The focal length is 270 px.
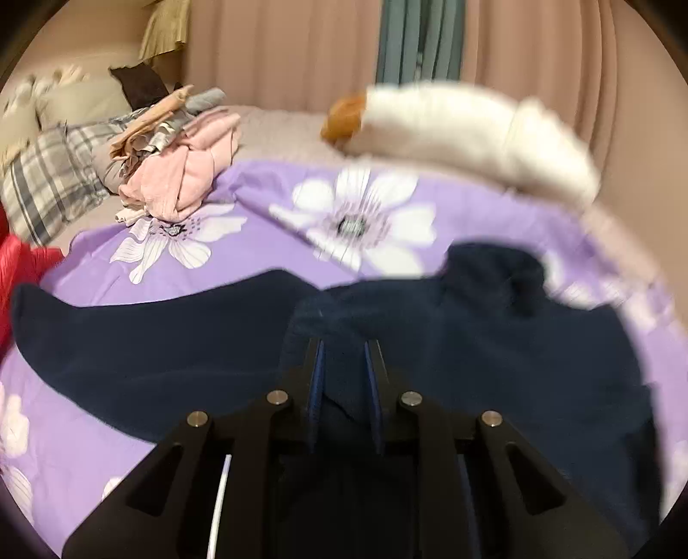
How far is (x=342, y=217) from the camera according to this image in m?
0.36

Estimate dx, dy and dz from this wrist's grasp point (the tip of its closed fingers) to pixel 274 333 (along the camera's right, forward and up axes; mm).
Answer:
(-48, 48, 1)

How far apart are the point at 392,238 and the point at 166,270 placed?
28.8cm

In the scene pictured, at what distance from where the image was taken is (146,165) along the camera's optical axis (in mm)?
328

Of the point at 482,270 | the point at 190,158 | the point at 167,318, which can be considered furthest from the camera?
the point at 190,158

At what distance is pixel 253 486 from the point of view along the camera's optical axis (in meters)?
0.04

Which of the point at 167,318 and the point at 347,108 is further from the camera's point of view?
the point at 347,108

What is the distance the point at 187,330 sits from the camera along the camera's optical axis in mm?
188

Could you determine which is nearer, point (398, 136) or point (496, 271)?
point (496, 271)

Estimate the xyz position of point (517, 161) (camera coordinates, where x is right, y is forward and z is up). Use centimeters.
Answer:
(28.5, 33.4, 20.3)

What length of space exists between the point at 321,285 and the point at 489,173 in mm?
342

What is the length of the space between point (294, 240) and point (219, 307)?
15.3cm

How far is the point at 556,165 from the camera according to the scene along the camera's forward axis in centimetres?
31.0

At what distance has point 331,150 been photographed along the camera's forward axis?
507 mm

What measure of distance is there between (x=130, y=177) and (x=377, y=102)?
47.2 centimetres

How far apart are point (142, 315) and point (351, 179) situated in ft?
1.09

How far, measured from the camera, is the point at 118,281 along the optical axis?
0.24 meters

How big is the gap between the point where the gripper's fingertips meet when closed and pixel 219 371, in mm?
91

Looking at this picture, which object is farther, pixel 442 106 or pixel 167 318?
pixel 442 106

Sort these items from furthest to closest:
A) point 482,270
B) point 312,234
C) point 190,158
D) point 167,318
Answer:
point 190,158
point 312,234
point 482,270
point 167,318

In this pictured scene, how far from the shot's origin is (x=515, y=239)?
0.33 m

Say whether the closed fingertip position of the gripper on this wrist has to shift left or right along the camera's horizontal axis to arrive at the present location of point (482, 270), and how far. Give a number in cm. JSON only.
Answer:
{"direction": "right", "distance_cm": 13.8}

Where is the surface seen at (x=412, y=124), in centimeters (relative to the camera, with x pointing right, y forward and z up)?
(11.5, 37.9, 26.9)

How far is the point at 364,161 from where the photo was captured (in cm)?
43.0

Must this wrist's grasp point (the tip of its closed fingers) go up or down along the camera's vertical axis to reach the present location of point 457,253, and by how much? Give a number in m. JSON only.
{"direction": "up", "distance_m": 0.067}

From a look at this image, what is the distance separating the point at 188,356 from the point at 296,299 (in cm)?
9.6

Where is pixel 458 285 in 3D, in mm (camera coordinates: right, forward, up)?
(109, 239, -1)
